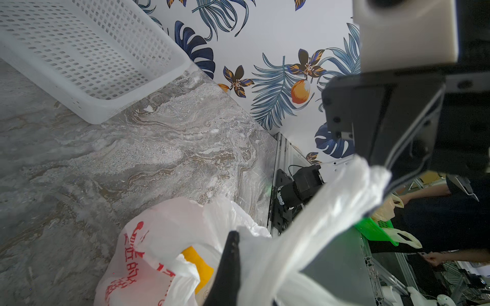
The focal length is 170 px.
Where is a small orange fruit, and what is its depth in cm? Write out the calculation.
Location: (300, 90)
Edges: (300, 80), (300, 103)
Size in pixels = 103 - 80 = 23 px
Actual size ≈ 8.2 cm
Depth = focal length · actual size / size in pixels = 170 · 8.2 / 23 = 60.6 cm
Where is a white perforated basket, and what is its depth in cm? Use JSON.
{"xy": [90, 49], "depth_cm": 37.5}
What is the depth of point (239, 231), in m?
0.10
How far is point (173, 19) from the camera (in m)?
0.63
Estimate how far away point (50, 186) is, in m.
0.24
